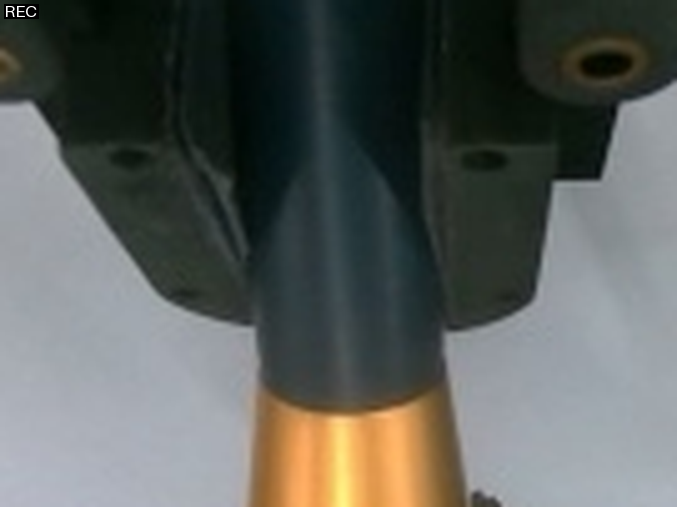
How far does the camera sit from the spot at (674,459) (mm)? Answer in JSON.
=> {"estimate_mm": 398}
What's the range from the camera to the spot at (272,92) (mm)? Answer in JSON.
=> {"estimate_mm": 80}
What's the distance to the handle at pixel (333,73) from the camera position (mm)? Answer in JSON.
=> {"estimate_mm": 79}
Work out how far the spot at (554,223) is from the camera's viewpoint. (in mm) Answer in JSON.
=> {"estimate_mm": 297}
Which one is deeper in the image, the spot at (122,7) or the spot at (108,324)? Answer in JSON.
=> {"estimate": "spot at (108,324)"}
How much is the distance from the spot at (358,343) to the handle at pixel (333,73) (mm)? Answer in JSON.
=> {"estimate_mm": 20}
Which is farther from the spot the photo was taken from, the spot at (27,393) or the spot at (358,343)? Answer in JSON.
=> {"estimate": "spot at (27,393)"}
